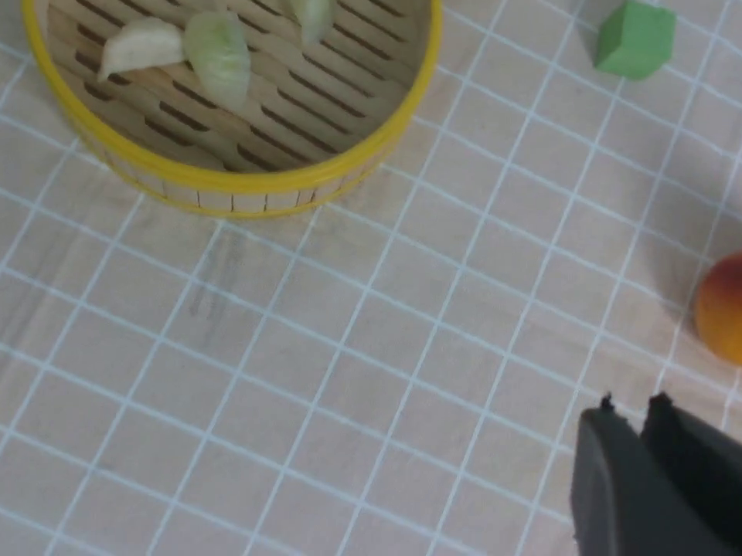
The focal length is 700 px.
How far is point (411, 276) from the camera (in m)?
0.432
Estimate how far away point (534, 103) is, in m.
0.464
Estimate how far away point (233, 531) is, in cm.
39.1
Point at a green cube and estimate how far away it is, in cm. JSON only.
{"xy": [635, 41], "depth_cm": 44.6}
